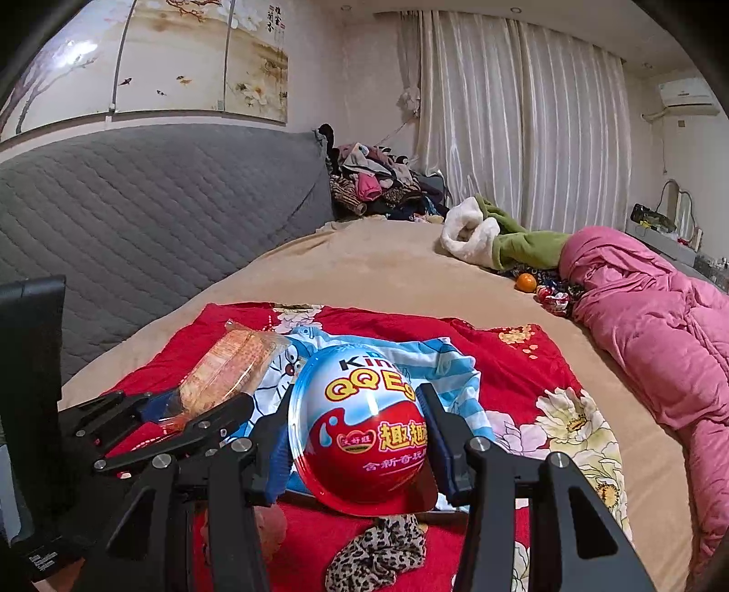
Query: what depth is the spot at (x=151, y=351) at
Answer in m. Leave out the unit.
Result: 0.48
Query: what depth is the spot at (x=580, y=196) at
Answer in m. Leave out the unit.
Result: 1.83
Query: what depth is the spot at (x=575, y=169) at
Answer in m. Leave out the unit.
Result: 1.72
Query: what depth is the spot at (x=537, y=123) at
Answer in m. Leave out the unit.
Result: 1.64
